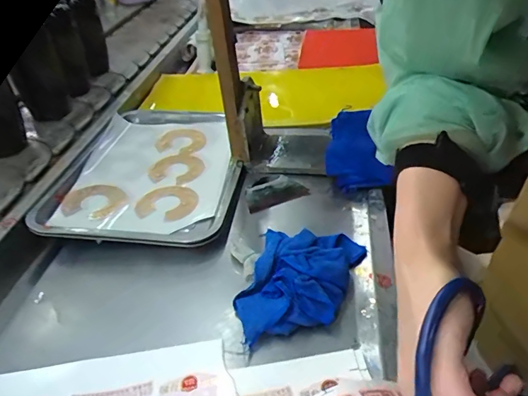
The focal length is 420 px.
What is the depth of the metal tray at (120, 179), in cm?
66.0
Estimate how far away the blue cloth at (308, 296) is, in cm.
45.0
